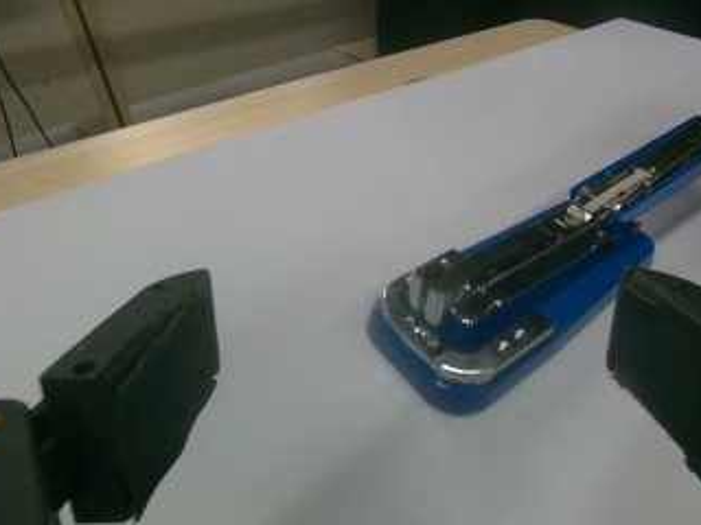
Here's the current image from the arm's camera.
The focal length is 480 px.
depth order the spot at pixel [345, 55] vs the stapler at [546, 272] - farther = The spot at pixel [345, 55].
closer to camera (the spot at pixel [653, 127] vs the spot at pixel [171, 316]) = The spot at pixel [171, 316].
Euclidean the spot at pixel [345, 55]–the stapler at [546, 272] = 1.62 m.
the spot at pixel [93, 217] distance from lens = 0.24 m.
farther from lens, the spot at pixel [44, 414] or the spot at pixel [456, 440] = The spot at pixel [456, 440].
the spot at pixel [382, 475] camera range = 0.15 m.
